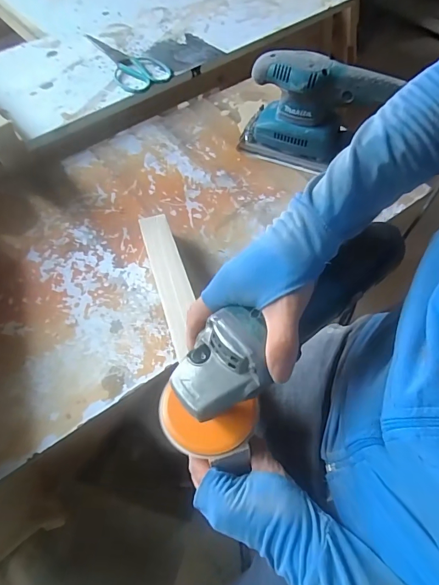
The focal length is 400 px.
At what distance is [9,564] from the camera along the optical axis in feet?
3.217

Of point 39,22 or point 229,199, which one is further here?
point 39,22

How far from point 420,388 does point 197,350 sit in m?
0.171

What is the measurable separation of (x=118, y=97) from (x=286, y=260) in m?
0.583

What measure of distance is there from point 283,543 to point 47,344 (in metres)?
0.356

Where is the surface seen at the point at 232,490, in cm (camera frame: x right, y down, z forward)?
(1.2, 17.7, 35.4)

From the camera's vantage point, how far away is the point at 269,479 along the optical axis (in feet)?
1.174

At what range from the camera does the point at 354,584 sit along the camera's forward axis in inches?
12.09

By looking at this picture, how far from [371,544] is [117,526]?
2.895 feet

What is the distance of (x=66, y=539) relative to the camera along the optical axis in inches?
39.46

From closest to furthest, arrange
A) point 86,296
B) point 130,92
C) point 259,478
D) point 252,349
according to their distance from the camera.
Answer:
point 252,349
point 259,478
point 86,296
point 130,92

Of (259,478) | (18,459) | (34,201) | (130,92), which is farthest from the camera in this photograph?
(130,92)

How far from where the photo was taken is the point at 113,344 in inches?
20.06

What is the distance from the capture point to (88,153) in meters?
0.704

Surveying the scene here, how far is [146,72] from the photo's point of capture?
29.97 inches

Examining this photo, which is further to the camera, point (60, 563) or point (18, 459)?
point (60, 563)

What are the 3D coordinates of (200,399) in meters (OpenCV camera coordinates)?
(-0.016, 0.087, 0.321)

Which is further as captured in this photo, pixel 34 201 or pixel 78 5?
pixel 78 5

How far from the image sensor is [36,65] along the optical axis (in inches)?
31.26

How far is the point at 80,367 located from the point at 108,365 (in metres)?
0.034

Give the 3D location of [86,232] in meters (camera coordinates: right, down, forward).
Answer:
(-0.205, -0.093, 0.611)

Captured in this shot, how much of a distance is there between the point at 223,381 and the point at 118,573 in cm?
91.9

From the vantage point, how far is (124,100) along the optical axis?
72.8 cm
